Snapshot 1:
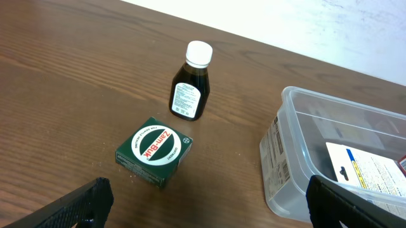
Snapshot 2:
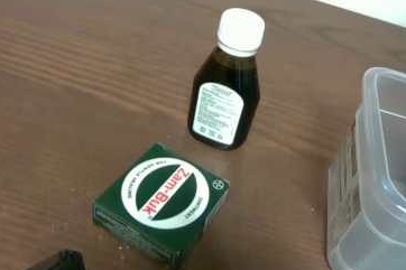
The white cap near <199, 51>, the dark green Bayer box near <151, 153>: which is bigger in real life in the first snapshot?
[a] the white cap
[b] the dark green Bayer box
b
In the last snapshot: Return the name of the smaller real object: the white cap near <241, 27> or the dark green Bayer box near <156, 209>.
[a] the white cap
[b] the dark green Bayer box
a
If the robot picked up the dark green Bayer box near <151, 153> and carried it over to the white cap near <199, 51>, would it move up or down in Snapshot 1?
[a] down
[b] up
b
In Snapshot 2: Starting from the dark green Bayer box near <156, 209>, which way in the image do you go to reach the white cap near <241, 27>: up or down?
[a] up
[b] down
a
